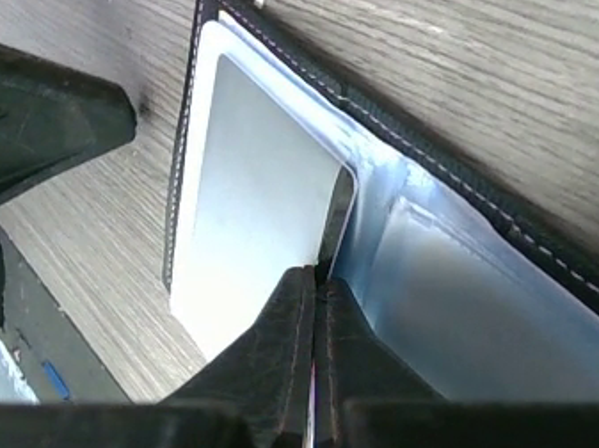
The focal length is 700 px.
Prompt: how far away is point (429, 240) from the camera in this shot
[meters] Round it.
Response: Looks like 0.13 m.

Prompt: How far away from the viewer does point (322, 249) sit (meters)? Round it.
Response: 0.15 m.

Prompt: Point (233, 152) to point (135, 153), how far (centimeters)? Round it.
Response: Approximately 7 cm.

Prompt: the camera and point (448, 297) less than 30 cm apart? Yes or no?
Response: yes

